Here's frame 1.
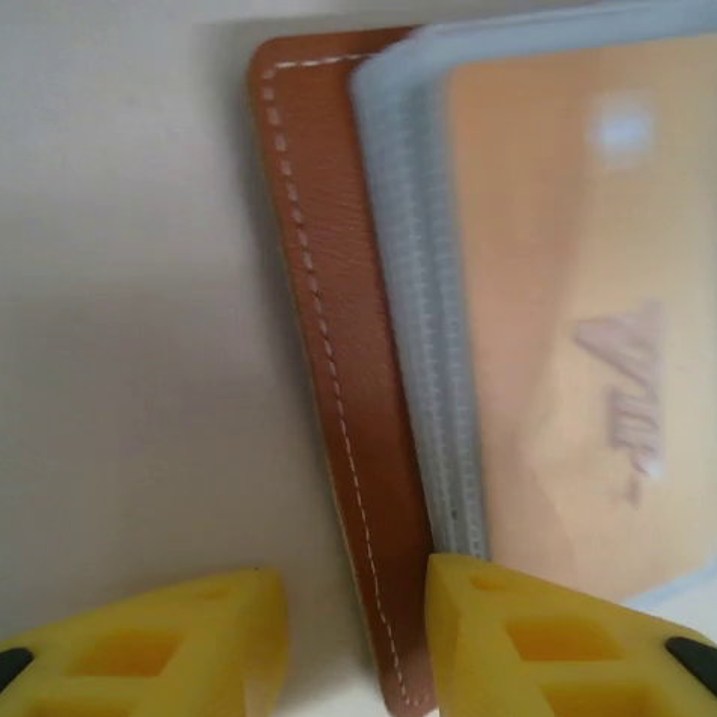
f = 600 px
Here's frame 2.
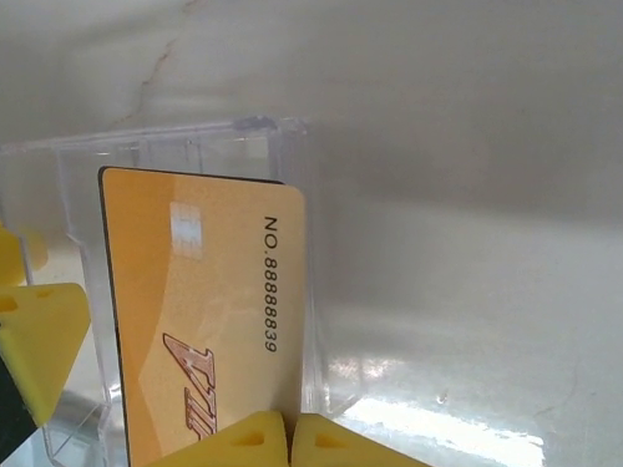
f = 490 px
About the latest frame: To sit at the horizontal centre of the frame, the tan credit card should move right.
